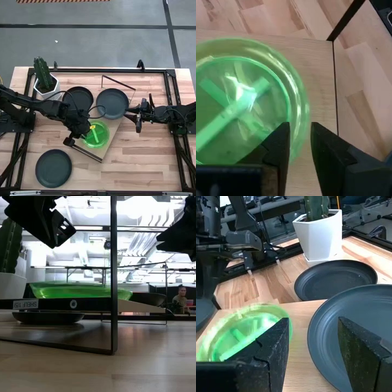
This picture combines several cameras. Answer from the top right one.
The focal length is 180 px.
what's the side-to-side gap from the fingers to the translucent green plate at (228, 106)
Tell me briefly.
7.5 cm to the left, more or less.
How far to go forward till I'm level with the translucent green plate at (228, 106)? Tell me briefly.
About 8.4 cm.
